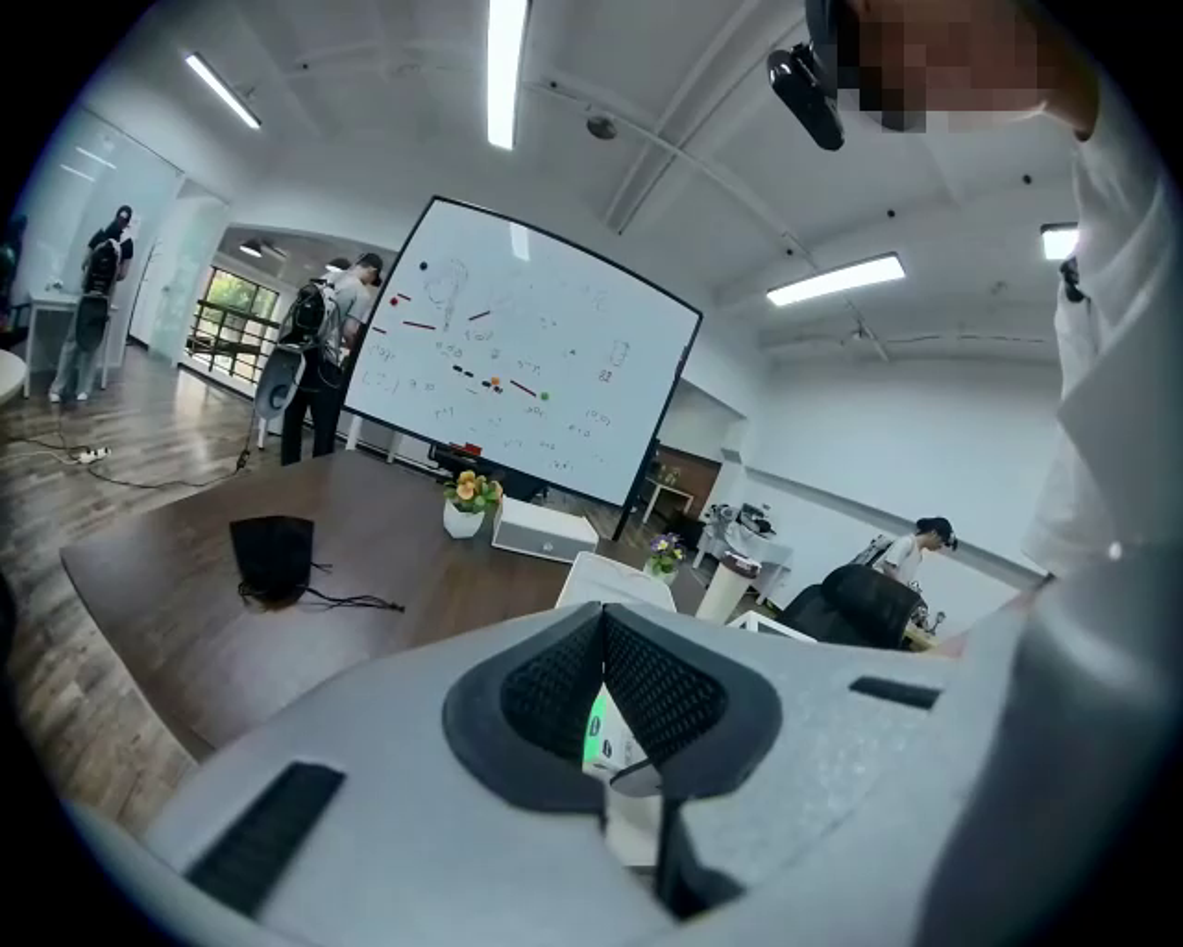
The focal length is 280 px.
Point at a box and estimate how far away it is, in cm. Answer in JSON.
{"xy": [531, 531], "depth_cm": 60.7}
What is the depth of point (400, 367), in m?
0.841
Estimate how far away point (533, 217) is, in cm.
242.3
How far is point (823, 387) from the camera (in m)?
2.831
